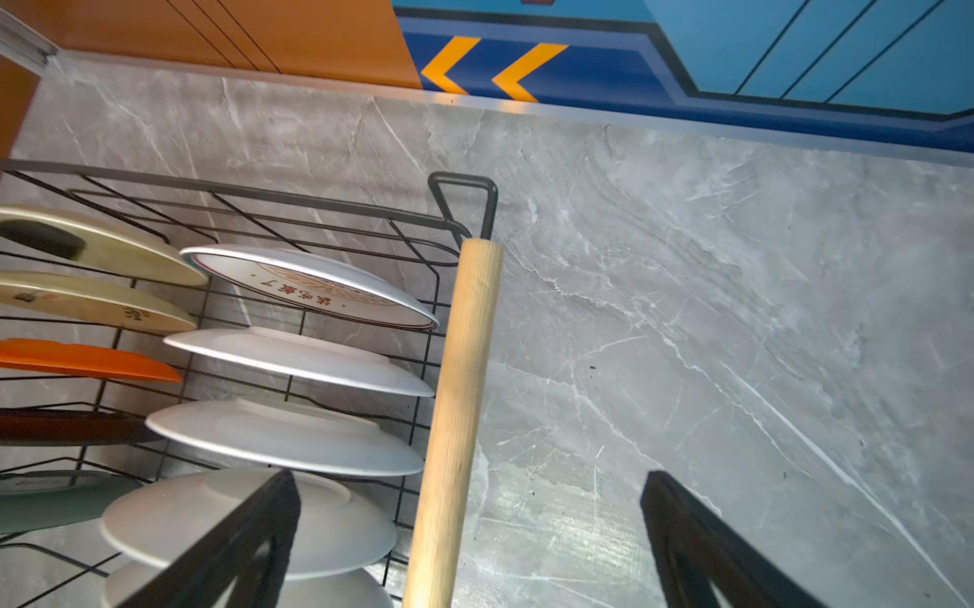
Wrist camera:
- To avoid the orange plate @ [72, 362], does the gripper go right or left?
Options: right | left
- right
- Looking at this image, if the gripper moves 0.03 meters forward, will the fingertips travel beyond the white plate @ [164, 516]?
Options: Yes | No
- No
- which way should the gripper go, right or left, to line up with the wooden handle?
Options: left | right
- left
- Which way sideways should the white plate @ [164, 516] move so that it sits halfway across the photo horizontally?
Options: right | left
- right
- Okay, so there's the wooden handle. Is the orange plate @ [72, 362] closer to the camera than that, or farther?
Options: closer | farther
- farther
